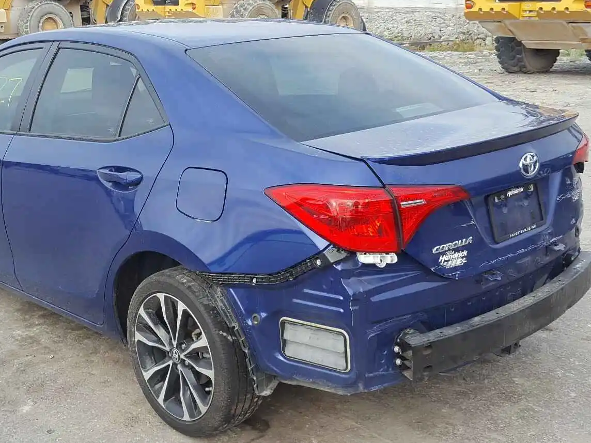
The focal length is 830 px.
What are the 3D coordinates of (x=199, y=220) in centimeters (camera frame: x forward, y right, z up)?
(306, -35, 0)

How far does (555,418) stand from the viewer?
3.37 metres

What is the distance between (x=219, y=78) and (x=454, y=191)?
1092 millimetres

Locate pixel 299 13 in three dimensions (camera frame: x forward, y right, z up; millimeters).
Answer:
(20599, 97, 5196)

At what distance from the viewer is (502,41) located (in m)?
14.4

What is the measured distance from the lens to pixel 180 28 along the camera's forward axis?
3894 mm

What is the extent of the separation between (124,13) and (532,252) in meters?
21.2

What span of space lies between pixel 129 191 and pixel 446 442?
1.58 metres

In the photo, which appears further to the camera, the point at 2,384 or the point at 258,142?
the point at 2,384

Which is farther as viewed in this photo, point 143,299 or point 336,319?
point 143,299

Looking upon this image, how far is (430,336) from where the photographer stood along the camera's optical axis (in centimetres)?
286

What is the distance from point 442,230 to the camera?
2.87 meters

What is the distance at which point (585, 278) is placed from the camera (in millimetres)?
3495

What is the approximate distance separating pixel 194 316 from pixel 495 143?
1.28 metres

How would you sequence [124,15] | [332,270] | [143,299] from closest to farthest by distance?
[332,270], [143,299], [124,15]

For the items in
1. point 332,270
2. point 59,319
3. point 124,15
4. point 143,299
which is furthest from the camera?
point 124,15

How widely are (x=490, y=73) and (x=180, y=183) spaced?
12.7 m

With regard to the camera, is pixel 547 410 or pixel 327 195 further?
pixel 547 410

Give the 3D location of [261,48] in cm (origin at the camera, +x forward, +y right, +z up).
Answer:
(369, -15, 77)

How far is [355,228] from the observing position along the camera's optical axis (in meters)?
2.74

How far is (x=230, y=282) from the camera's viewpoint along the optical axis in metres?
2.99

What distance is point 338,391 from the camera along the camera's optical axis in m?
2.89

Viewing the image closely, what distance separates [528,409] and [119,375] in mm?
1827
